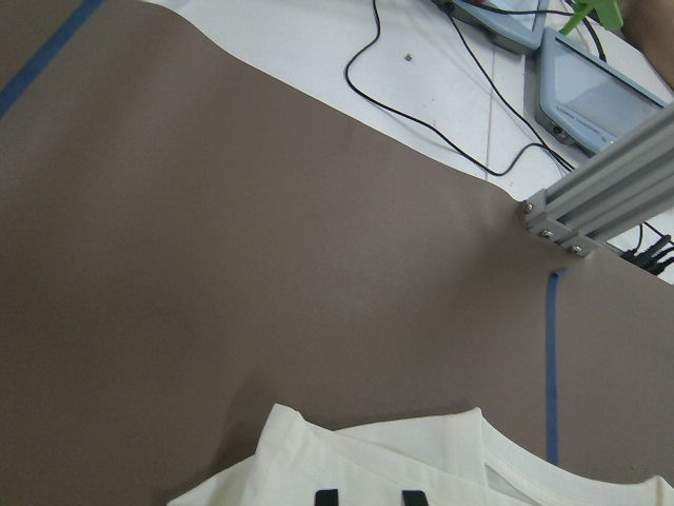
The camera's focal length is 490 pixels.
between pixel (x=129, y=488) and pixel (x=352, y=129) which is further from camera -> pixel (x=352, y=129)
How far is pixel (x=629, y=83) from where the picture was taken? [millimetres] Digits only. -> 835
the depth at pixel (x=559, y=232)? [millimetres] Digits only. -> 406
Pixel (x=629, y=83) and pixel (x=209, y=462): distance? [millimetres] Digits only. -> 909
How far does pixel (x=288, y=464) sit from pixel (x=559, y=232)? [millimetres] Digits only. -> 289
how far away is pixel (x=546, y=264) from the camera in this shot
[millimetres] Digits only. -> 410
Estimate how far pixel (x=546, y=264) lies from pixel (x=352, y=129) in the physical scene. [millimetres] Digits only. -> 196
Quick one: depth of pixel (x=209, y=462)? [millimetres] Digits only. -> 240
